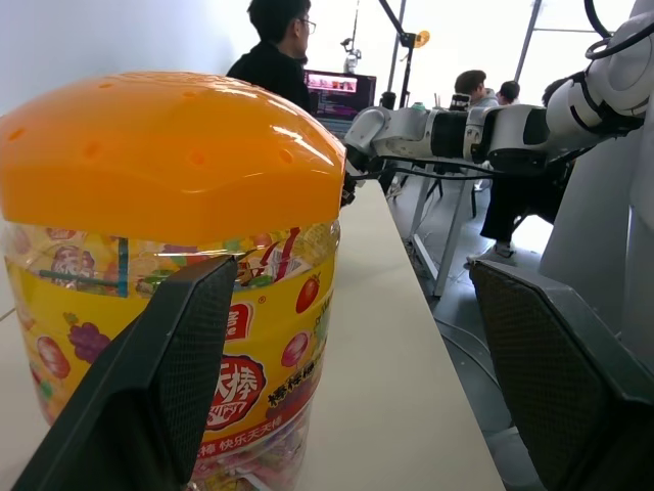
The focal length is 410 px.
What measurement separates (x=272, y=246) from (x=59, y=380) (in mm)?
85

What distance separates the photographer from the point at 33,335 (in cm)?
13.1

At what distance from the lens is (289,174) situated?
0.126 metres

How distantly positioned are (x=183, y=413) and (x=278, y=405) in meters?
0.098

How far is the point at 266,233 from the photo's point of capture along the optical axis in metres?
0.128

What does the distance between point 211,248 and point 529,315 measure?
0.082 m

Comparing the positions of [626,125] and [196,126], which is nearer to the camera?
[196,126]

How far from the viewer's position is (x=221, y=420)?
143 millimetres

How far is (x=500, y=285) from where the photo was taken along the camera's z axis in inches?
3.49

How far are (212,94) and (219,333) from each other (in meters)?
0.084

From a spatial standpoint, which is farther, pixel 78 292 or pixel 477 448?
pixel 477 448

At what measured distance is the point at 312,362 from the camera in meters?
0.172

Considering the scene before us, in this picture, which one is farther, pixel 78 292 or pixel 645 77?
pixel 645 77

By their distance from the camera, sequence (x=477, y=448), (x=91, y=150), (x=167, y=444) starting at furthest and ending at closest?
(x=477, y=448) > (x=91, y=150) > (x=167, y=444)

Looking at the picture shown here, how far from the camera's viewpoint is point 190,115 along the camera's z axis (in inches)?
4.65

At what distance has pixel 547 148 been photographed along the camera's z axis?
39.8 cm

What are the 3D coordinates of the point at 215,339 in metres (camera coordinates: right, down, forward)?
(-0.024, 0.020, 0.086)

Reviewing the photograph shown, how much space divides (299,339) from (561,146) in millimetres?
365

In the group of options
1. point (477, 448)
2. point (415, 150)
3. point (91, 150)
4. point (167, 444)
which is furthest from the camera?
point (415, 150)

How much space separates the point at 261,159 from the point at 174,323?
0.067 meters

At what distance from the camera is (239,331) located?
5.12 inches

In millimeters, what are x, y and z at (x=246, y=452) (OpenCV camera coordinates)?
(-32, 83, 162)

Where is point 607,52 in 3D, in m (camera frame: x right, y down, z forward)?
(0.223, -0.154, 0.312)
